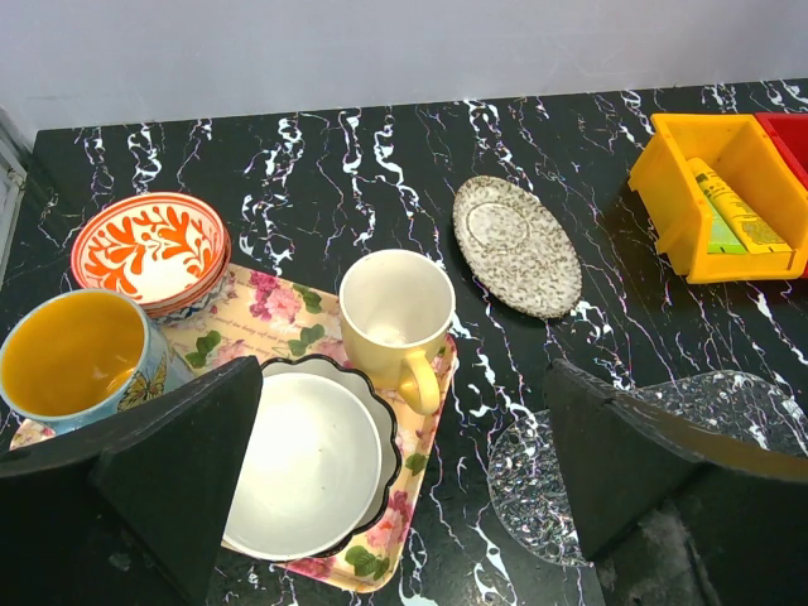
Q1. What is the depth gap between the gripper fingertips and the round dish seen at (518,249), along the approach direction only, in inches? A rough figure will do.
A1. 11

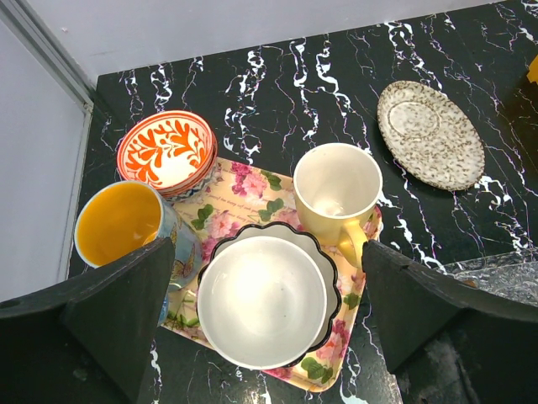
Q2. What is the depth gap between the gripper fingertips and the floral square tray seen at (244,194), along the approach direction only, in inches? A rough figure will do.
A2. 8

